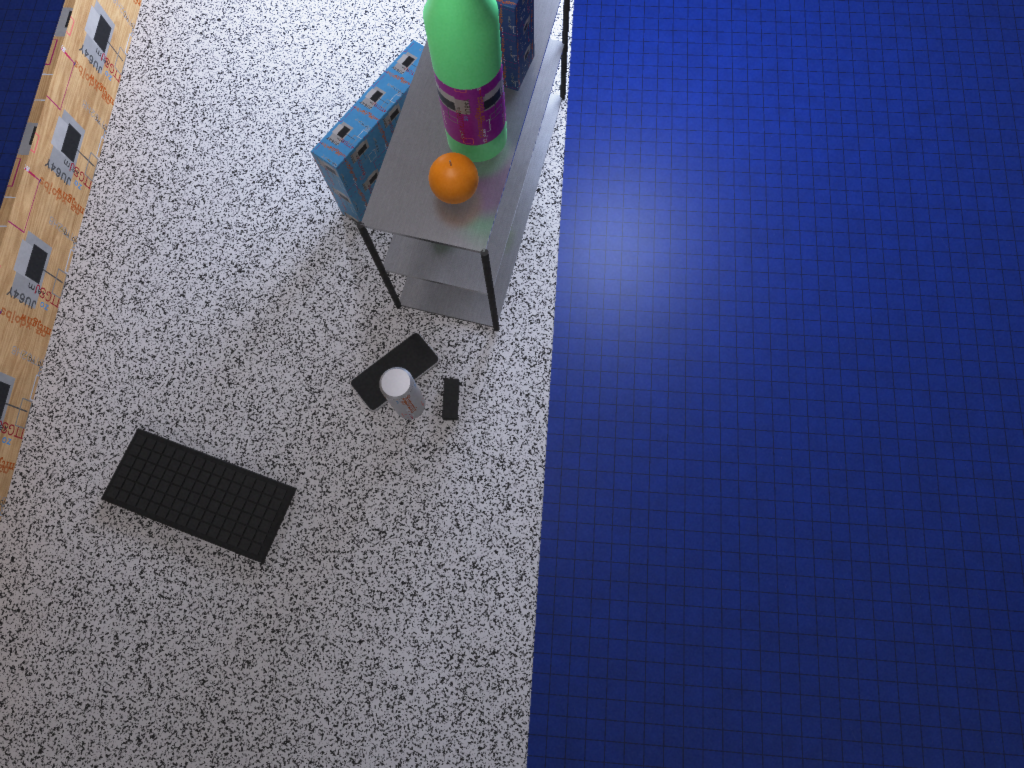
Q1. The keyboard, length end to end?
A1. Approximately 30 centimetres.

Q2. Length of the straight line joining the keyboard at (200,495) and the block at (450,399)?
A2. Approximately 44 centimetres.

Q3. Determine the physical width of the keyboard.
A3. Approximately 13 centimetres.

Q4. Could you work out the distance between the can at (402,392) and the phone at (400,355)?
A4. Approximately 17 centimetres.

